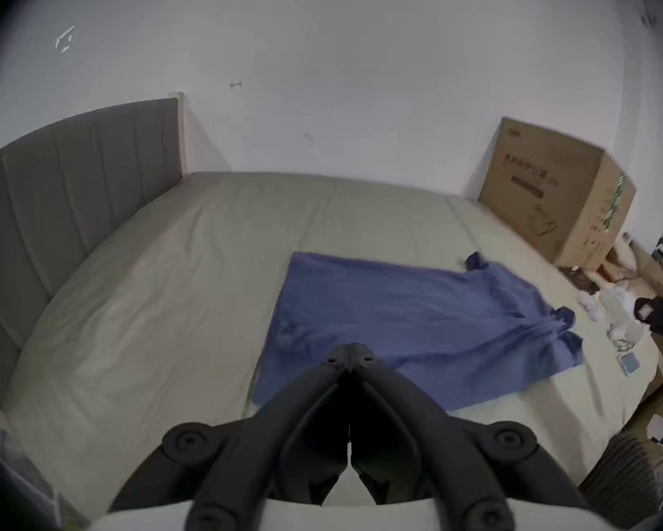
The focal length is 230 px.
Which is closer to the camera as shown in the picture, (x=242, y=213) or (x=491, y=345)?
(x=491, y=345)

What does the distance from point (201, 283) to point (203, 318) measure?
0.086 metres

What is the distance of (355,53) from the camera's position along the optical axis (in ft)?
2.161

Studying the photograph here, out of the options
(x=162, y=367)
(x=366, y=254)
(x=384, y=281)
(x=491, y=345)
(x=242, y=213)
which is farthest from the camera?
(x=242, y=213)

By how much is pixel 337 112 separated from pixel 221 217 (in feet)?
2.082

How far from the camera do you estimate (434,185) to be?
103.9 centimetres

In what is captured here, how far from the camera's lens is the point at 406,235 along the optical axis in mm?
622

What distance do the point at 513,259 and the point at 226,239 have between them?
83.5 centimetres

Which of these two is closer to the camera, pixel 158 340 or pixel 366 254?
pixel 158 340

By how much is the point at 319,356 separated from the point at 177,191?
806mm

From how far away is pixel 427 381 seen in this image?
0.288m

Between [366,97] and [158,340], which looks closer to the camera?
[158,340]

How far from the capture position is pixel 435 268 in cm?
51.1

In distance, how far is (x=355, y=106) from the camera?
31.74 inches

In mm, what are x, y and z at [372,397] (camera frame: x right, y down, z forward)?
(14, 47, 74)

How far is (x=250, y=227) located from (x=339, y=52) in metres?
0.776

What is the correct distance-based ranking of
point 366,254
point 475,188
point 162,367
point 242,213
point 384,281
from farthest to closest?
point 475,188, point 242,213, point 366,254, point 384,281, point 162,367

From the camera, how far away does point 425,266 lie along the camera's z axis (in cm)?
51.1

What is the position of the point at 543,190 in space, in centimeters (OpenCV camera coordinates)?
(84.9, -29.0, 63.8)

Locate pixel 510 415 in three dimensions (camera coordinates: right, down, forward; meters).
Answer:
(0.260, 0.231, 0.230)

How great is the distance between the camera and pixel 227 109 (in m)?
0.773

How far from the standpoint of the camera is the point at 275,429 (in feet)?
0.179

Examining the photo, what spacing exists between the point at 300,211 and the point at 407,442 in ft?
2.152
